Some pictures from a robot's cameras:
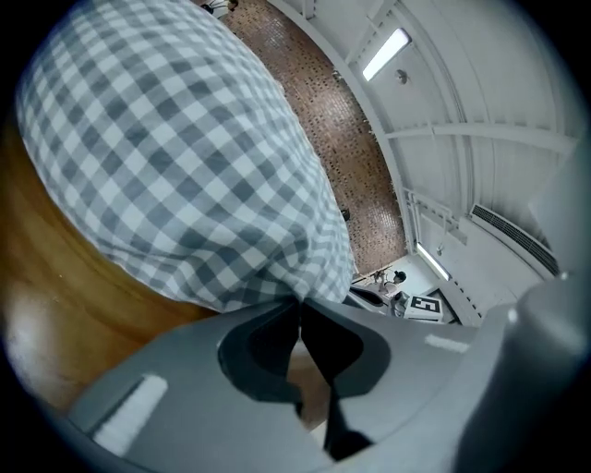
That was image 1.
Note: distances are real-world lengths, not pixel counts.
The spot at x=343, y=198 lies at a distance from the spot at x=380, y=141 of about 1.53m.
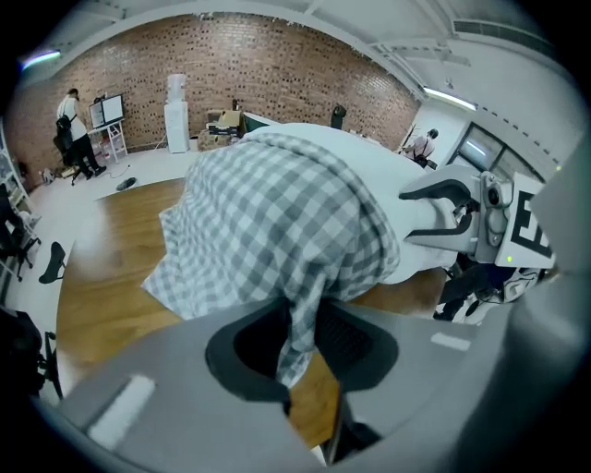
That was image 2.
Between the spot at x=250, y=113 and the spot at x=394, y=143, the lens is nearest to the spot at x=250, y=113.
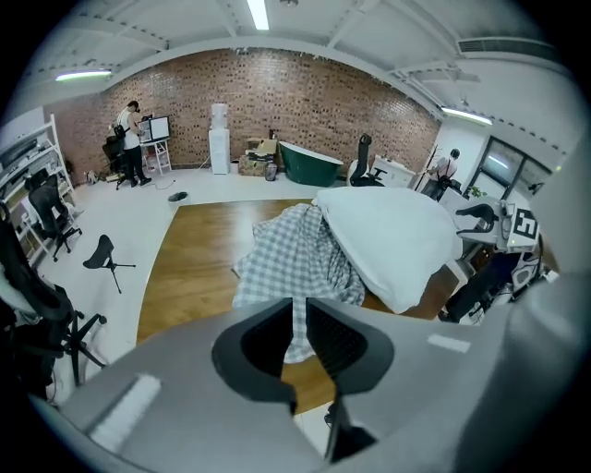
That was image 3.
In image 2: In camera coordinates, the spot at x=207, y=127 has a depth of 1.84m.
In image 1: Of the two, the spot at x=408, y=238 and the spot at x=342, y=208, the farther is the spot at x=408, y=238.
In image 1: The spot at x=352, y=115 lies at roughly 2.26m from the camera.
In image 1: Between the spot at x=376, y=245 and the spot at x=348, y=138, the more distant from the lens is the spot at x=376, y=245.
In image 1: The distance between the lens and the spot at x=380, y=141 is 2.50m.
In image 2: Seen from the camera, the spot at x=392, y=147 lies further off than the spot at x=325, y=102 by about 1.27m.
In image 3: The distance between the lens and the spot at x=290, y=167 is 2.50m.
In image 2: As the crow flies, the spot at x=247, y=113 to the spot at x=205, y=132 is 0.76m.
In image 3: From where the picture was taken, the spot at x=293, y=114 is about 2.28m away.
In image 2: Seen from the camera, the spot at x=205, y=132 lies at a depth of 1.74m.
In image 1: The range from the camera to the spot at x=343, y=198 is 3.17m.
